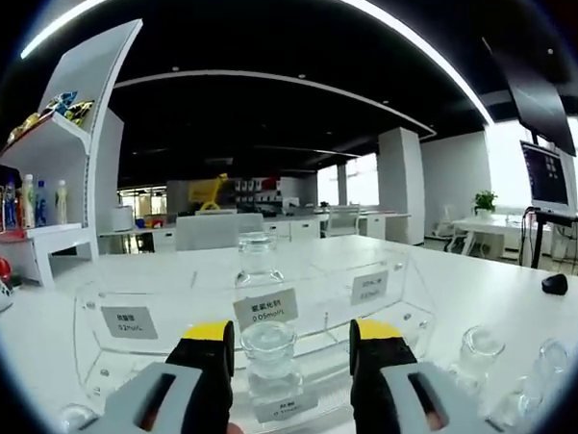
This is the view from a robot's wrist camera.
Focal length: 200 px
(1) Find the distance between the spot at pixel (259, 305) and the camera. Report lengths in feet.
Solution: approximately 0.5 ft
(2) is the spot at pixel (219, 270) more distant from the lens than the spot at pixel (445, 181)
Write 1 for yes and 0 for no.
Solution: 0
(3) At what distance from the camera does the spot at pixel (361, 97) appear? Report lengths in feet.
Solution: approximately 8.8 ft
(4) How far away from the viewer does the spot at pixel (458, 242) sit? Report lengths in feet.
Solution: approximately 5.6 ft
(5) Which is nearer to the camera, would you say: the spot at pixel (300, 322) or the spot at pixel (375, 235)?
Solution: the spot at pixel (300, 322)
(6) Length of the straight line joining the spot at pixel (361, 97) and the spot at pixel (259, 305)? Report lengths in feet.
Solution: approximately 11.2 ft
